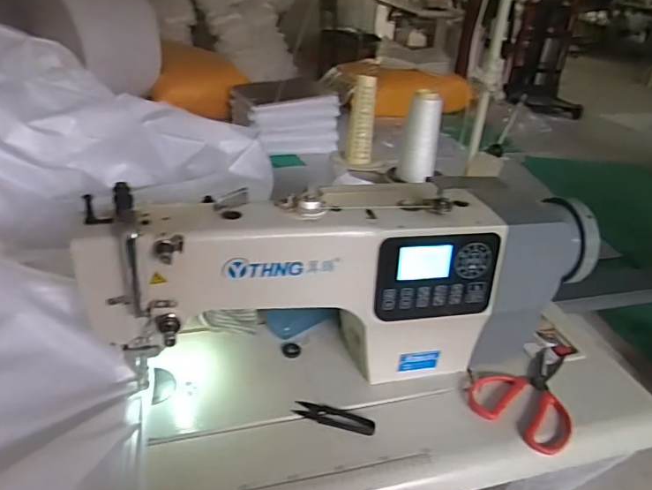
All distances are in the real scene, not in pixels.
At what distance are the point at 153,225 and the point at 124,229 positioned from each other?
0.034 m

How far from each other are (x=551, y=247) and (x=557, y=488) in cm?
105.4

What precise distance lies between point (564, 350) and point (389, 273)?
1.177 feet

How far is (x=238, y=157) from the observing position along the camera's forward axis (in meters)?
1.336

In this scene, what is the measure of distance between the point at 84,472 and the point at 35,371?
14.2 cm

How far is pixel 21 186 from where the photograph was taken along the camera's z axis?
987 millimetres

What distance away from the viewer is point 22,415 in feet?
1.807

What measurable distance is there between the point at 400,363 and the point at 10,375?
0.451 m

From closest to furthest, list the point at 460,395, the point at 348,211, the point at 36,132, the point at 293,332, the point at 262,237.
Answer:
the point at 262,237, the point at 348,211, the point at 460,395, the point at 293,332, the point at 36,132

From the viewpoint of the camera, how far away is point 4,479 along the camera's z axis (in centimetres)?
46.5

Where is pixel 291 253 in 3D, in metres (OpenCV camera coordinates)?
(-0.036, 0.009, 0.535)

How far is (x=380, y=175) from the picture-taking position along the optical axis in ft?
3.373

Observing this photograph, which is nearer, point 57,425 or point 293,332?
point 57,425

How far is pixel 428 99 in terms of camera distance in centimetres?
92.8

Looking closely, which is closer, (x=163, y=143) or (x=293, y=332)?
(x=293, y=332)

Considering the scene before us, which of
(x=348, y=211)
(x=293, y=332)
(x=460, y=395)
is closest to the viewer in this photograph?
(x=348, y=211)

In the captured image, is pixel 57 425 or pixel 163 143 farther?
pixel 163 143

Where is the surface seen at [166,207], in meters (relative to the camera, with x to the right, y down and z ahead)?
(-0.176, -0.041, 0.573)

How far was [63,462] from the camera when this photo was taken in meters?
0.503

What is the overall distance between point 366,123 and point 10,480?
2.671 feet

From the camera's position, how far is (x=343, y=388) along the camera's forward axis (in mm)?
804

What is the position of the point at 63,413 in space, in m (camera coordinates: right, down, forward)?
(-0.290, 0.186, 0.571)

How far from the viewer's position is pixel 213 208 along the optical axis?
0.556 m
